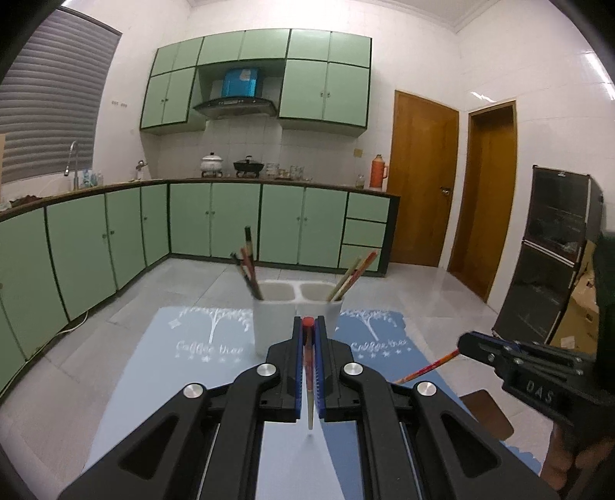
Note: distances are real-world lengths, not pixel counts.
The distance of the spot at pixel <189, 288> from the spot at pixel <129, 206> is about 80 cm.
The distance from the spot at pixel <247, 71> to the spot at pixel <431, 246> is 288 cm.
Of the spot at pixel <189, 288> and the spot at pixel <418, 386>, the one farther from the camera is the spot at pixel <189, 288>.
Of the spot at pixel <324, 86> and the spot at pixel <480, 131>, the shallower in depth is the spot at pixel <324, 86>.
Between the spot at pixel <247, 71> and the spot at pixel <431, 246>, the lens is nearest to the spot at pixel <247, 71>.
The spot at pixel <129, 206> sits 138 cm from the camera.
